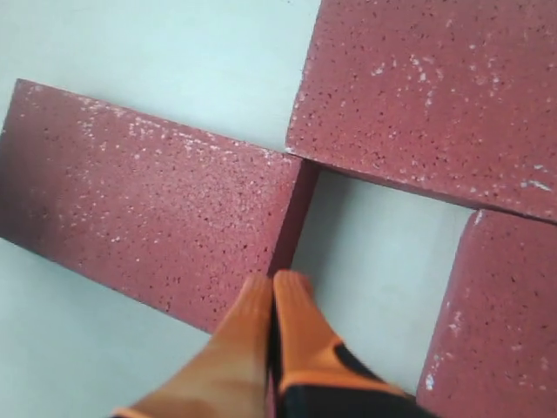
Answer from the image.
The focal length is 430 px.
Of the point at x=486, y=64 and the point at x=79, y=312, the point at x=486, y=64 is higher.
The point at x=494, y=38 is 5.1 centimeters above the table.
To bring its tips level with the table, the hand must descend 17.5 centimeters.
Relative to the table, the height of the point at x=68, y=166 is 4.6 centimeters.
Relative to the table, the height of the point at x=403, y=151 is 5.0 centimeters.
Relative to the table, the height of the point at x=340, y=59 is 4.9 centimeters.
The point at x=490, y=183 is 5.0 centimeters above the table.
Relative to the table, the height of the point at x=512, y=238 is 5.0 centimeters.
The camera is 29.1 centimeters above the table.
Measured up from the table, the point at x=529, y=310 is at 5.0 centimeters.
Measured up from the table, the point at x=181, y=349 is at 0.0 centimeters.
